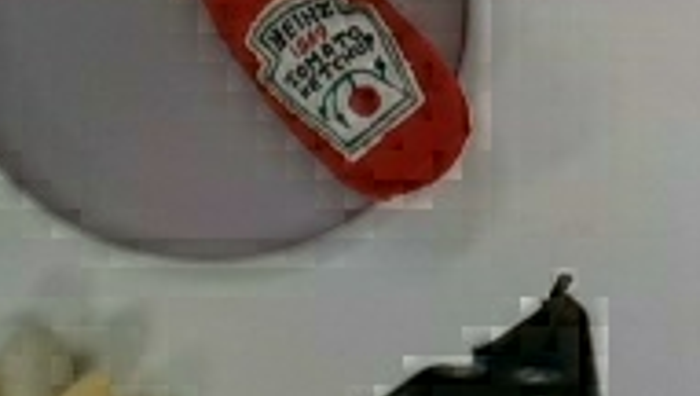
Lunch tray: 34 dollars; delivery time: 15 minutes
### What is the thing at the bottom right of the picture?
It is a dark, shiny object with a pointed tip, possibly part of the gripper.

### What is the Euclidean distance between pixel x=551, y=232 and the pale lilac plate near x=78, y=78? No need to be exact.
Approx. 23 cm

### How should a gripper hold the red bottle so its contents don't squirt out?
Gently, without squeezing hard

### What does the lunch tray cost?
34 dollars

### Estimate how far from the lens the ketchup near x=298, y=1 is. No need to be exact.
Approx. 46 cm

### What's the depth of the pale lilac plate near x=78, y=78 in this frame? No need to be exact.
Approx. 53 cm

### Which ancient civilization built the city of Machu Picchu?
The Inca civilization built Machu Picchu.

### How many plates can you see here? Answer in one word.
One

